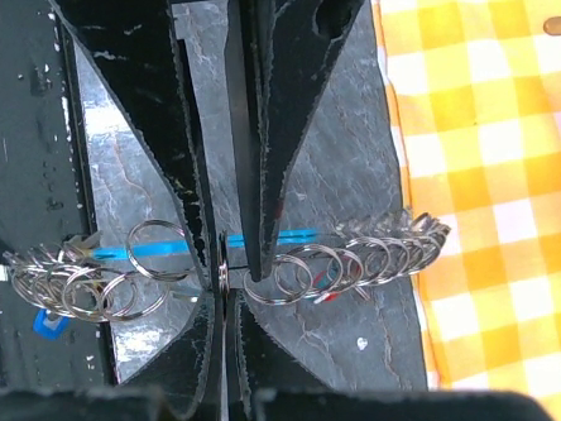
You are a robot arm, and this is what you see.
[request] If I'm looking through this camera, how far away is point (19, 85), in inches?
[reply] About 11.0 inches from the camera.
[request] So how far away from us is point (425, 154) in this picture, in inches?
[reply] It's about 12.4 inches away.
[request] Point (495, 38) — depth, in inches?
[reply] It's about 12.8 inches away.
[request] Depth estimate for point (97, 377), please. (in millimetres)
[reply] Maybe 278 millimetres.
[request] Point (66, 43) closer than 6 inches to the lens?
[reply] Nope.
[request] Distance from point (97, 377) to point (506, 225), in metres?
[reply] That's roughly 0.266 metres.
